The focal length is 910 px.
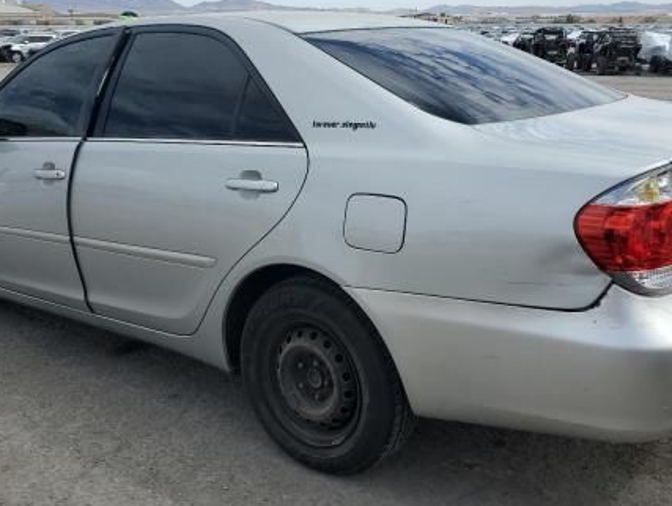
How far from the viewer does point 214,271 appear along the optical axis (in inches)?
135

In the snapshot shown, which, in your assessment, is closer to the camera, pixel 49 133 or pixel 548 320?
pixel 548 320

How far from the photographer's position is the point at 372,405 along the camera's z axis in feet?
10.0

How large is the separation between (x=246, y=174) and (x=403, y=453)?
47.4 inches

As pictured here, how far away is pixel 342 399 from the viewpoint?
10.4ft

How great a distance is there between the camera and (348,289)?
2.98 m

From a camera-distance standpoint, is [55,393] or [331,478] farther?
[55,393]

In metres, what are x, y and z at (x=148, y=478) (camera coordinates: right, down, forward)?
(-0.68, 0.82, 3.32)

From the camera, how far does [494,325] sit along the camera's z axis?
2.72 m

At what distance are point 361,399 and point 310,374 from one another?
25 centimetres

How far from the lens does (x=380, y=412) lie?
305 cm

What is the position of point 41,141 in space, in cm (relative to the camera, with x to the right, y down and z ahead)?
(-138, -52, 422)

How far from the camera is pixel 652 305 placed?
2588mm

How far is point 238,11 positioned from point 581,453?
7.56 feet

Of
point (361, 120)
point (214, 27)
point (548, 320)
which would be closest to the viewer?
point (548, 320)

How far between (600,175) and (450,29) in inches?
72.7

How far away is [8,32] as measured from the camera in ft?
199

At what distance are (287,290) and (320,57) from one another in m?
0.86

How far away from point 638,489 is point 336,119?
165 cm

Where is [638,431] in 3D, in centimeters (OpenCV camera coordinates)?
(86, 51, 263)

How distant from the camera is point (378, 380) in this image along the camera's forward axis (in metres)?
3.01

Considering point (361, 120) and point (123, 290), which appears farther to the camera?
point (123, 290)

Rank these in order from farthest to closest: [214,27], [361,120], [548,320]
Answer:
1. [214,27]
2. [361,120]
3. [548,320]
